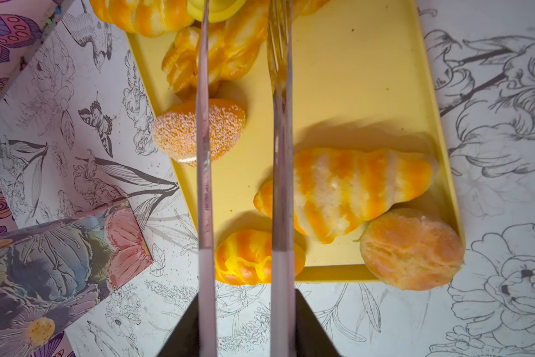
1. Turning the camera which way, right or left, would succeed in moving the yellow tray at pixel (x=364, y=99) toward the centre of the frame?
right
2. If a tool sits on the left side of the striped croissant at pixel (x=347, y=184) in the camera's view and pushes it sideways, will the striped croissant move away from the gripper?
yes
